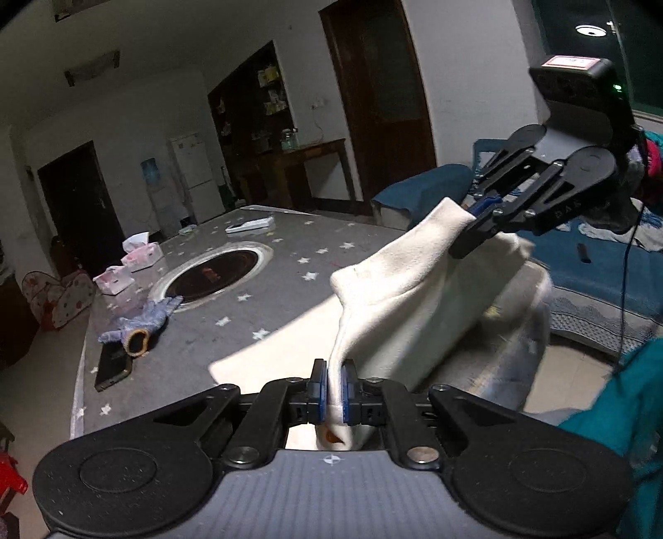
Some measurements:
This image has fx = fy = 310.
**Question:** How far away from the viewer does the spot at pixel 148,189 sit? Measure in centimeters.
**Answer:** About 404.1 cm

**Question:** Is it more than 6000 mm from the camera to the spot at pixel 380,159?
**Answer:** No

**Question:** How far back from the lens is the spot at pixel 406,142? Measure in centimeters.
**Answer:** About 228.0 cm

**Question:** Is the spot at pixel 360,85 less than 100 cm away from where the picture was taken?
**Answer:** No

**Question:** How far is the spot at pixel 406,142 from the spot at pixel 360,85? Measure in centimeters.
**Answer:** About 68.1 cm

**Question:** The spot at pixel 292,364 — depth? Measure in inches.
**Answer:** About 13.4 in

